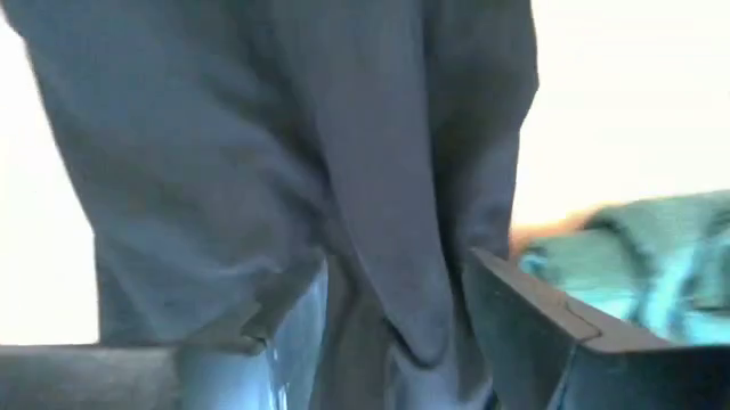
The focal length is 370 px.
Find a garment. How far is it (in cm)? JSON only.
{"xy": [285, 130], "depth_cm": 17.7}
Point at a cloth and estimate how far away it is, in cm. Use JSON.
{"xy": [642, 265], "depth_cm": 16.0}
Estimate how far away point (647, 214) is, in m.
0.17
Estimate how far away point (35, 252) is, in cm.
19.1
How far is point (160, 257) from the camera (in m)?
0.18
